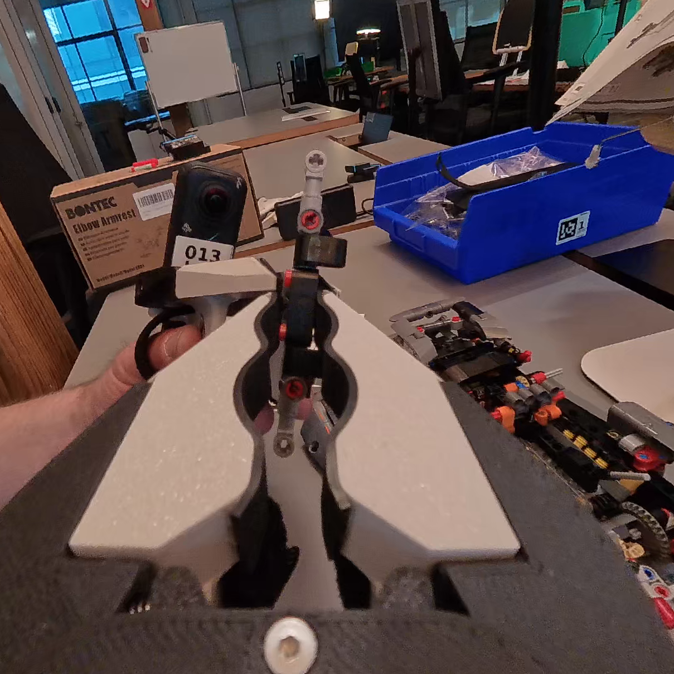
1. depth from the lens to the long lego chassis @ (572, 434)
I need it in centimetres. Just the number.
27.9
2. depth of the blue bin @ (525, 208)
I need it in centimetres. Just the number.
48.8
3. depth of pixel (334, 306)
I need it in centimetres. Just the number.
12.1
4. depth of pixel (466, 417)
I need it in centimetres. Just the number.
8.9
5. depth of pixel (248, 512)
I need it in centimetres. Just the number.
6.9
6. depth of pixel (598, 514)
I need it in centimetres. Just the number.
24.8
